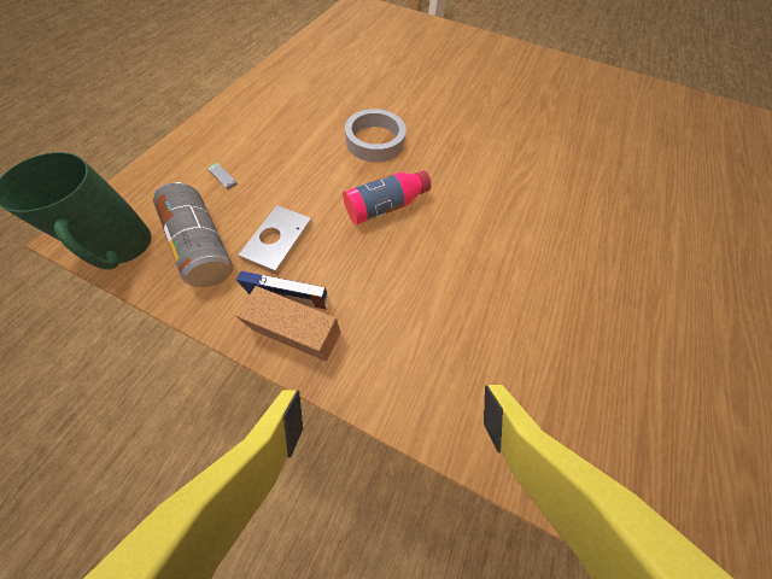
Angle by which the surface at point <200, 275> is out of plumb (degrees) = 0
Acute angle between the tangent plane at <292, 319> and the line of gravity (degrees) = 90
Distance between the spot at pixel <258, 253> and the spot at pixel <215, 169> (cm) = 17.7
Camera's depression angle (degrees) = 64
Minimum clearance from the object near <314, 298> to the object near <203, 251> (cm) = 2.3
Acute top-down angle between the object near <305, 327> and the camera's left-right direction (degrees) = 22
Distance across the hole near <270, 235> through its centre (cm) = 2.7
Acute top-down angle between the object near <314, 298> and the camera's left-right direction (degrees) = 11
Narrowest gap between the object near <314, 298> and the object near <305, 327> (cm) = 0.6
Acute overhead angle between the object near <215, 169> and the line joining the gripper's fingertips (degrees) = 47
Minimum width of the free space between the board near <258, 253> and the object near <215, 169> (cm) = 8.3
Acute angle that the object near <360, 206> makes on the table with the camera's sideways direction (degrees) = 28
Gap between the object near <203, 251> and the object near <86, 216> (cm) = 2.2
